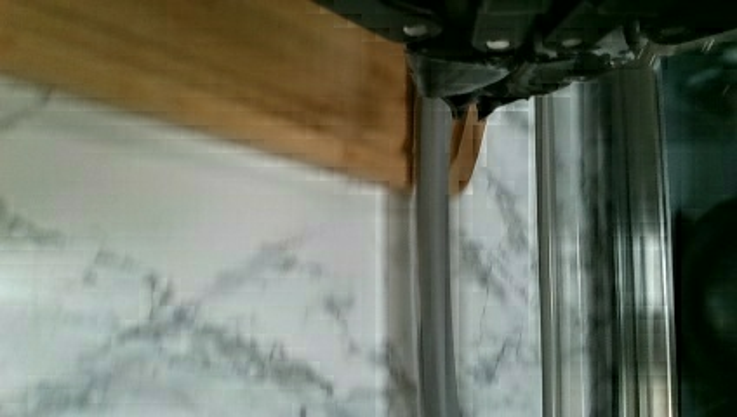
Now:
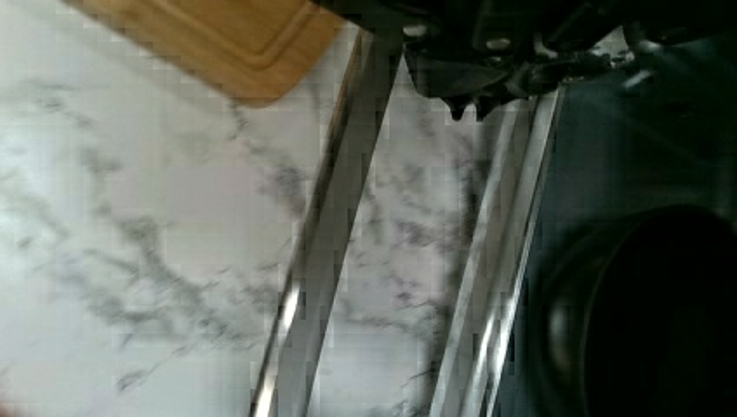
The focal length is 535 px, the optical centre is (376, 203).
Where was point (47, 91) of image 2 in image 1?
[280, 252]
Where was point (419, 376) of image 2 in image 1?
[589, 384]
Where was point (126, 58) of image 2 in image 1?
[330, 190]
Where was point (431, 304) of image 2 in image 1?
[583, 319]
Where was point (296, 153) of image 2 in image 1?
[469, 226]
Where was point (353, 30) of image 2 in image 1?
hidden
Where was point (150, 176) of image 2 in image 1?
[377, 299]
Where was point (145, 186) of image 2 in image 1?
[375, 311]
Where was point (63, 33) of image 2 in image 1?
[276, 187]
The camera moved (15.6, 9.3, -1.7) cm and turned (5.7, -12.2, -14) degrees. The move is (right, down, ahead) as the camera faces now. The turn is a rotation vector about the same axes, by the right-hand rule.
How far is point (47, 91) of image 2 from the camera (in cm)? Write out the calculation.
Match in image 1: (280, 252)
Lens distortion: small
With the camera's turn undone = (280, 252) rotated by (-5.7, 12.2, 14) degrees = (378, 294)
Disparity in x = 378 − 47 = 331 px
Pixels from centre = 378 − 376 = 2 px
Depth = (focal length × move right − pixels from centre × move ahead) ÷ disparity = (535 × 15.6 − 2 × (-1.7)) ÷ 331 = (8346 − (-3.4)) ÷ 331 = 8349.4 ÷ 331 = 25.2 cm
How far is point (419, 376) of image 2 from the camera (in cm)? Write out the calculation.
Match in image 1: (589, 384)
Lens distortion: small
With the camera's turn undone = (589, 384) rotated by (-5.7, 12.2, 14) degrees = (680, 540)
Disparity in x = 680 − 419 = 261 px
Pixels from centre = 680 − 376 = 304 px
Depth = (focal length × move right − pixels from centre × move ahead) ÷ disparity = (535 × 15.6 − 304 × (-1.7)) ÷ 261 = (8346 − (-516.8)) ÷ 261 = 8862.8 ÷ 261 = 34.0 cm
